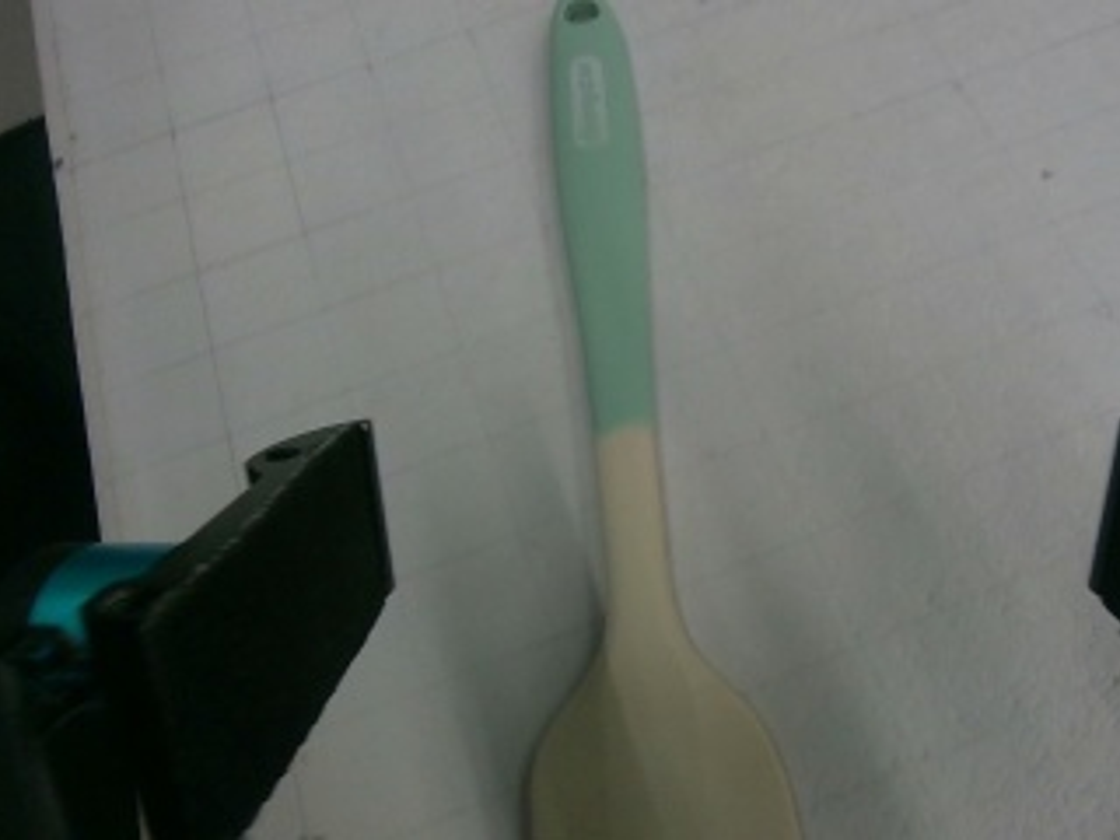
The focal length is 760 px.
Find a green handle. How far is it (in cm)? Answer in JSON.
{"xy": [593, 92], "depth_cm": 16.7}
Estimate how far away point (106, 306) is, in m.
0.158
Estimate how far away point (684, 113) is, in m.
0.165
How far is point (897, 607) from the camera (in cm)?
12.9
